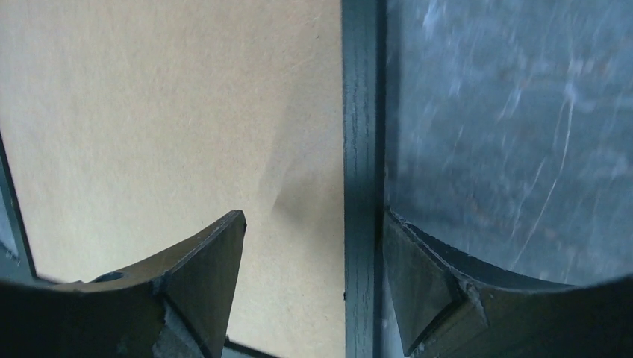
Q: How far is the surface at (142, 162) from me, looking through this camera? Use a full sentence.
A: Along the camera's viewing axis, the surface at (142, 162) is 21 cm out.
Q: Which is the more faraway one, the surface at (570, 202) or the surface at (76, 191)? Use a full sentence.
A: Measured from the camera, the farther of the surface at (570, 202) and the surface at (76, 191) is the surface at (76, 191).
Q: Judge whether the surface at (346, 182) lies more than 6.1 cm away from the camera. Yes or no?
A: Yes.
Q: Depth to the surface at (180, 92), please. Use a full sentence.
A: The surface at (180, 92) is at a depth of 18 cm.
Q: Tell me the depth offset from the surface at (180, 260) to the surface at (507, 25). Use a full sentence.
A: Seen from the camera, the surface at (507, 25) lies further off than the surface at (180, 260) by about 3 cm.
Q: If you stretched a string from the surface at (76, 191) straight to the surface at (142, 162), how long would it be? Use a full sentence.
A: The segment joining the surface at (76, 191) and the surface at (142, 162) has a length of 8 cm.
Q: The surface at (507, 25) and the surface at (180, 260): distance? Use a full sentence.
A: The surface at (507, 25) and the surface at (180, 260) sit about 14 cm from each other.
